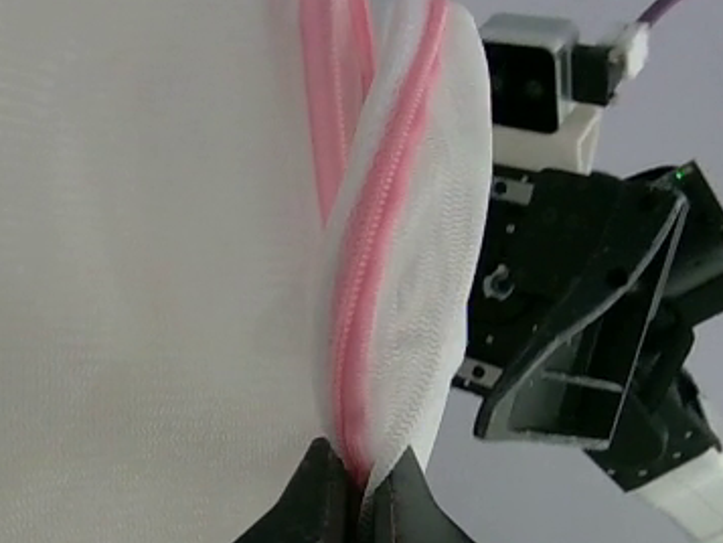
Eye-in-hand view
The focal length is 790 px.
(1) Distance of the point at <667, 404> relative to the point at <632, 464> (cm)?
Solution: ~4.1cm
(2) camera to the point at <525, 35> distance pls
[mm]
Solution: ~328mm
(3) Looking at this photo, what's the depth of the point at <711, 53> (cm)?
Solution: ~78.9cm
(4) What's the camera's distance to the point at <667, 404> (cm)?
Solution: ~39.8cm
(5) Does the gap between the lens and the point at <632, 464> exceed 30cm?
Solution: yes
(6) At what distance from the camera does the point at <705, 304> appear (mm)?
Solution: ~374mm
